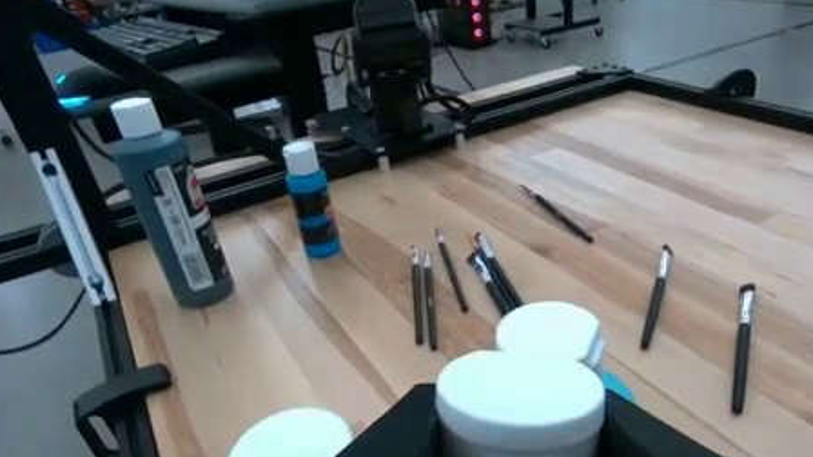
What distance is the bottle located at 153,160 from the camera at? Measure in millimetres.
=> 415 mm
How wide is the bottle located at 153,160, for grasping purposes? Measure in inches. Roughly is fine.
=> 2 in
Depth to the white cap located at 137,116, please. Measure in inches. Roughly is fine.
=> 16 in
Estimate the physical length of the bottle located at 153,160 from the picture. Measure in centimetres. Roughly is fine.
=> 16 cm
